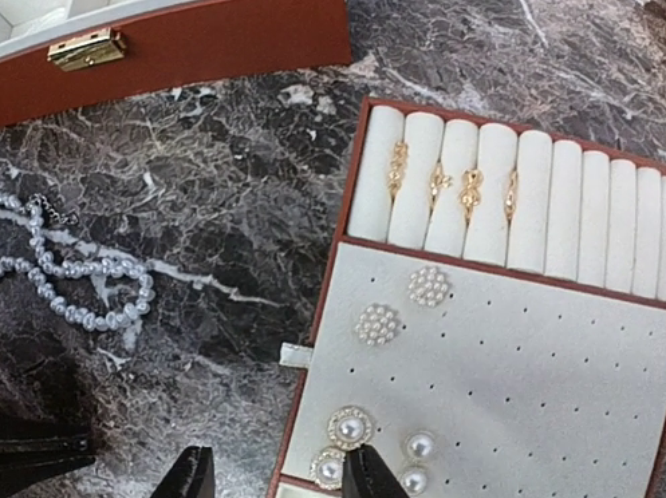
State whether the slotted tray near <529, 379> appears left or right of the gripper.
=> Right
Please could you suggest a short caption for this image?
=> Jewelry tray on dark marble
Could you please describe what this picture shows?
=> A jewelry tray holding gold-coloured rings and pearl-style earrings sits on a dark marbled surface, with a strand of pearl-like beads to its left and part of a reddish-brown case above.
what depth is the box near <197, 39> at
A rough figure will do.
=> 189 millimetres
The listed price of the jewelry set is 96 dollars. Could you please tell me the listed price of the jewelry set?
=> 96 dollars
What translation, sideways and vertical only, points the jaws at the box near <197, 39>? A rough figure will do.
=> Left: 36 millimetres and up: 83 millimetres
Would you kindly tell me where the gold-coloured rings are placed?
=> They are tucked between the white padded rolls at the top of the tray.
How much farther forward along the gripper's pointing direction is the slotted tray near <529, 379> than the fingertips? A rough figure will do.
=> 43 millimetres
